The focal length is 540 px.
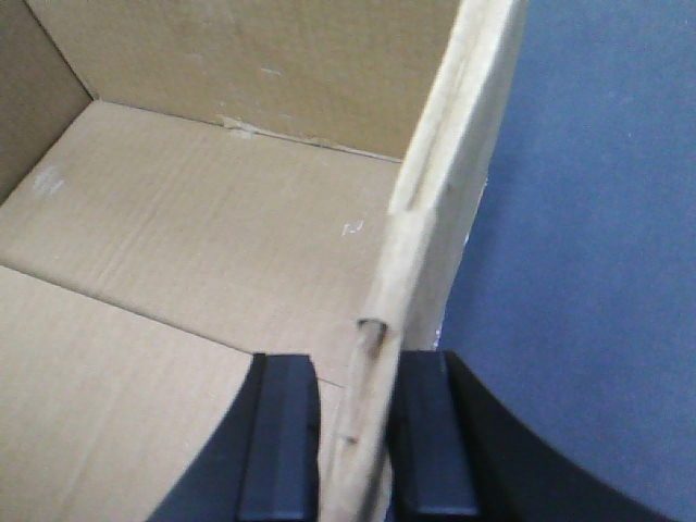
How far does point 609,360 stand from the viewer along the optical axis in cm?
40.6

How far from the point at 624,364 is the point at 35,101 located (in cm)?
45.9

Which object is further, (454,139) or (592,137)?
(592,137)

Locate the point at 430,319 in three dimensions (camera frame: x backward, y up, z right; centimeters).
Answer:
(-17.1, -2.4, 2.6)

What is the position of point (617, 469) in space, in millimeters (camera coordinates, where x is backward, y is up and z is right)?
(-369, -154, 183)

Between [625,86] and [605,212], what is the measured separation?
0.148 m

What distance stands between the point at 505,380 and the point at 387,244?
33.8cm

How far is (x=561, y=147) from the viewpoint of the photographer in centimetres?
48.8

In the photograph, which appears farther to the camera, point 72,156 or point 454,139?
point 72,156

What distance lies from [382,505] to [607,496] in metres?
0.053

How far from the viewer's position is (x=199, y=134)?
38.1 centimetres

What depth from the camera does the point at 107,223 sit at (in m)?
0.352

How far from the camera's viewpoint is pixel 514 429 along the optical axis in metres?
0.080

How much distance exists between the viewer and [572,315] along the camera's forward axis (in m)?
0.427

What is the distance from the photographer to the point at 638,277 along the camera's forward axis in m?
0.433

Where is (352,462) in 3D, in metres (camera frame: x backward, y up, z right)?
(-0.087, -0.036, 0.001)

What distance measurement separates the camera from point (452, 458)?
0.080 metres

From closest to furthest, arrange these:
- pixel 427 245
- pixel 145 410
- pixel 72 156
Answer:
pixel 427 245, pixel 145 410, pixel 72 156

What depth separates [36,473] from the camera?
279 mm

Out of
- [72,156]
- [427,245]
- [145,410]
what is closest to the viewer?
[427,245]

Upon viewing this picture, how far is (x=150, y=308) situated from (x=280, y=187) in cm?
10.8

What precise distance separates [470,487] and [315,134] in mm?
298

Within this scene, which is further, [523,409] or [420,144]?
[523,409]
